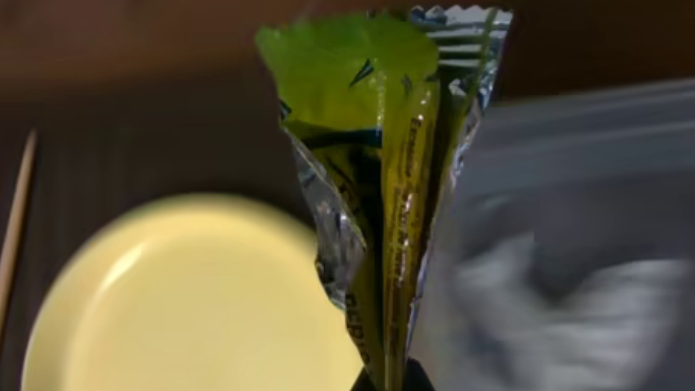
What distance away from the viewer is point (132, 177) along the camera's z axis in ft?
0.944

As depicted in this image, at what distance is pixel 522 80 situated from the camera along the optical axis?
0.255m

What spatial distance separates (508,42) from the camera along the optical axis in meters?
0.261

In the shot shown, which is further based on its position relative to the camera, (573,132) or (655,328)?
(573,132)

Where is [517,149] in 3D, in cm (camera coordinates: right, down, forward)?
(8.6, -2.3, 24.6)

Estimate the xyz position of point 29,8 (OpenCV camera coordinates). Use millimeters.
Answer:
(-192, -113, 321)

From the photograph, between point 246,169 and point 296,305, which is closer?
point 296,305

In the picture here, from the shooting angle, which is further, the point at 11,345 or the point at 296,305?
the point at 11,345

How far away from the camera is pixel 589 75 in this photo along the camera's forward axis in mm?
249

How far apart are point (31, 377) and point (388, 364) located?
0.253 meters

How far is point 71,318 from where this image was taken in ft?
0.876

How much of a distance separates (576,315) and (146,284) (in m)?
0.219

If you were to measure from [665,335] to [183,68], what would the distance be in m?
0.285

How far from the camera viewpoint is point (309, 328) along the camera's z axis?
251 millimetres

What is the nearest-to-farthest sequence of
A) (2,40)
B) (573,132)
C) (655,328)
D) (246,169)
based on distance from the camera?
(655,328)
(573,132)
(246,169)
(2,40)

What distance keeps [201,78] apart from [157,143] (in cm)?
4.4

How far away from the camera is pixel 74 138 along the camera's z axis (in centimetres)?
29.8

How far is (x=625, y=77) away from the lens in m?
0.246

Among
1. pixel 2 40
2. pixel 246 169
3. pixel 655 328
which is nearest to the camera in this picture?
pixel 655 328

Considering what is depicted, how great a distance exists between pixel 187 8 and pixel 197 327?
0.181m

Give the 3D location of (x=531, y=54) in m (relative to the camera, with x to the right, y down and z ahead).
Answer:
(0.096, -0.074, 0.257)

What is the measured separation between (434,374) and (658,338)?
105mm

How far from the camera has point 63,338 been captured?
0.266 m
